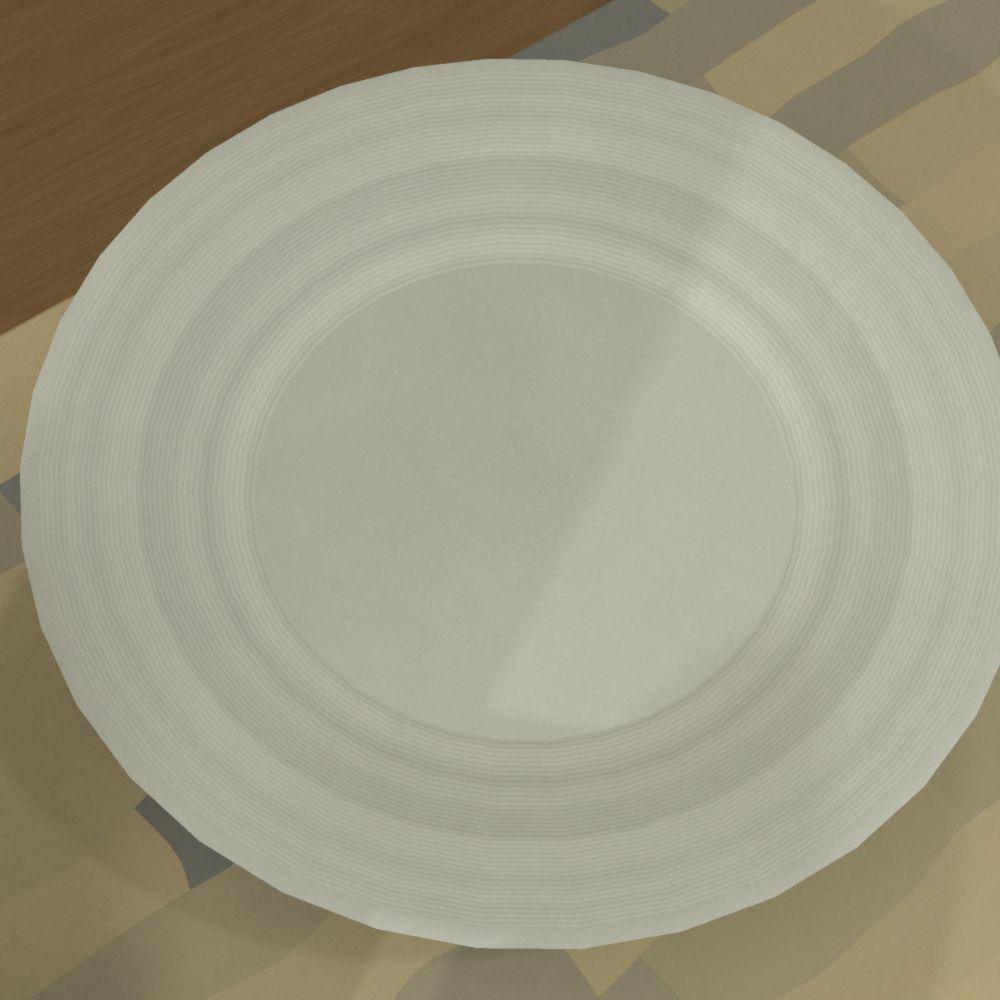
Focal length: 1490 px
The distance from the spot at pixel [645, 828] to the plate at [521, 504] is 6.9 centimetres.
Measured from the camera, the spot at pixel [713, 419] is 29.5 centimetres away.
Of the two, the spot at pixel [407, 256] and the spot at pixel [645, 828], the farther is the spot at pixel [407, 256].
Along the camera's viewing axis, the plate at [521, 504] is 28.5 centimetres out.
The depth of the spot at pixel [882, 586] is 27.0 centimetres.
